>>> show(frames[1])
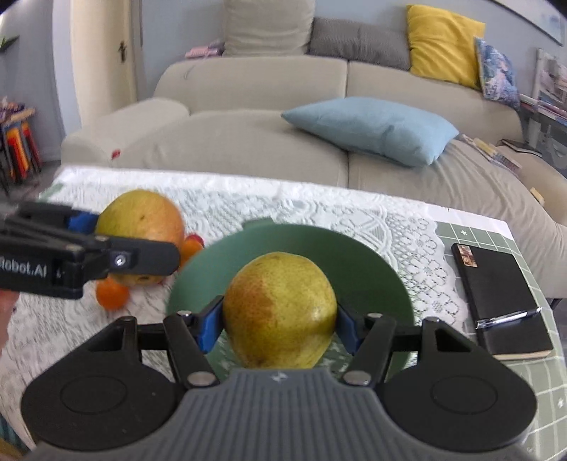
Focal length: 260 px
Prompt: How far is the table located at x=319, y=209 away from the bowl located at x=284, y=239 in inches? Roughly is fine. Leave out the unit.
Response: 8

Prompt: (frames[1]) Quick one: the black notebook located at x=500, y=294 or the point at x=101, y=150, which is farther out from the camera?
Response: point at x=101, y=150

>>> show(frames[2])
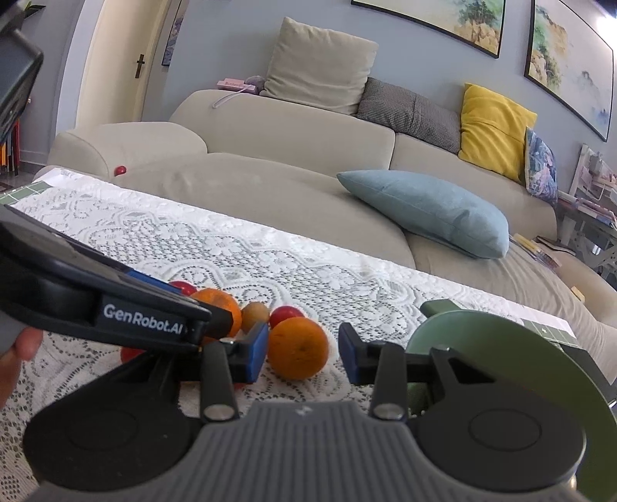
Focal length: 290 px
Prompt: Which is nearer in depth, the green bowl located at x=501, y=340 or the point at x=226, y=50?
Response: green bowl located at x=501, y=340

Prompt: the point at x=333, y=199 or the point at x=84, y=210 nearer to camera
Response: point at x=84, y=210

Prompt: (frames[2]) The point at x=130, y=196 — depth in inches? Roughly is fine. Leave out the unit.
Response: 17

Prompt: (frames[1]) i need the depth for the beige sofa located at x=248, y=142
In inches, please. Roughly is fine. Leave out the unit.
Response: 27

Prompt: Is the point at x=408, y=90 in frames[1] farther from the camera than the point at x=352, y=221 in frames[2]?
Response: Yes

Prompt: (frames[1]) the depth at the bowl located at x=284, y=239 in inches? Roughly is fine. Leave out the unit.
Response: 11

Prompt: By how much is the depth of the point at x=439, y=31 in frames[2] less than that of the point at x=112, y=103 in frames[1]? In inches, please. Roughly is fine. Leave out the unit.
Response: 45

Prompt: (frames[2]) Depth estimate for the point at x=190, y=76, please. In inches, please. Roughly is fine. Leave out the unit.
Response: 48

